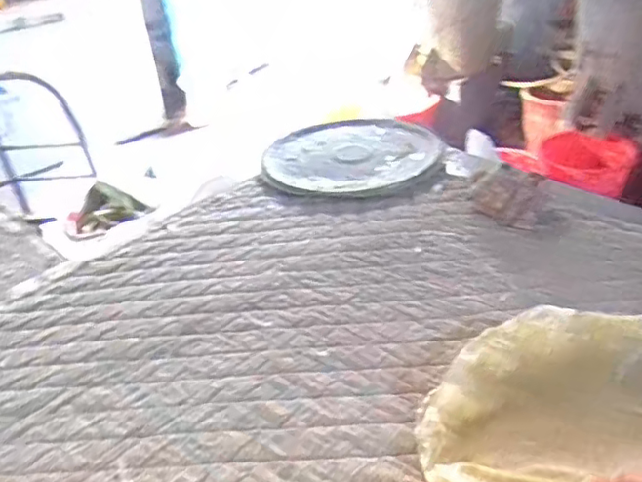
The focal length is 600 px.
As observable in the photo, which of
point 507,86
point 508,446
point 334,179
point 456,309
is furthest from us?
point 507,86

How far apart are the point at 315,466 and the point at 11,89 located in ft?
8.017

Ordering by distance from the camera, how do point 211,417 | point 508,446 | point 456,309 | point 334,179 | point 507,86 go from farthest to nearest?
point 507,86
point 334,179
point 456,309
point 211,417
point 508,446

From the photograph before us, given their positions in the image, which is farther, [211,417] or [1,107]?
[1,107]

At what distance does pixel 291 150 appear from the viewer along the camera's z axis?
3.979 feet

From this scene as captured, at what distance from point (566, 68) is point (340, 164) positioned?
191.1 centimetres

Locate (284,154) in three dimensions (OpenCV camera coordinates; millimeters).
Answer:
(-74, -174, 1209)

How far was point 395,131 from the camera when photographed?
1.211m

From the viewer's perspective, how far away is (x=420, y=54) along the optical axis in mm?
2221

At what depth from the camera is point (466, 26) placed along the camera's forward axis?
2081mm

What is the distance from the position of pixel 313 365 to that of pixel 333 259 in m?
0.214

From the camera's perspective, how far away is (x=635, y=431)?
0.622 metres

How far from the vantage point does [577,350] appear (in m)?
0.702

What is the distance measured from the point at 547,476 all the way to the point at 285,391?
30.4 centimetres

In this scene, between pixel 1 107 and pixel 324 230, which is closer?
pixel 324 230

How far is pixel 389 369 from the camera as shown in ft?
2.450

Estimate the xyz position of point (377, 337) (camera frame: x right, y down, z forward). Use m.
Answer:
(0.074, 0.127, 0.792)

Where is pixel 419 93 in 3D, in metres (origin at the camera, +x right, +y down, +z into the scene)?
(0.396, -0.596, 2.418)

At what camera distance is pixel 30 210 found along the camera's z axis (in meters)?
2.175

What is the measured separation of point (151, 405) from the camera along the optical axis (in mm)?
731

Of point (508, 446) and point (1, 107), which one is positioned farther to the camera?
point (1, 107)

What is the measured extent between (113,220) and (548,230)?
43.53 inches

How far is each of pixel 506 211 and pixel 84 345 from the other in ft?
2.166
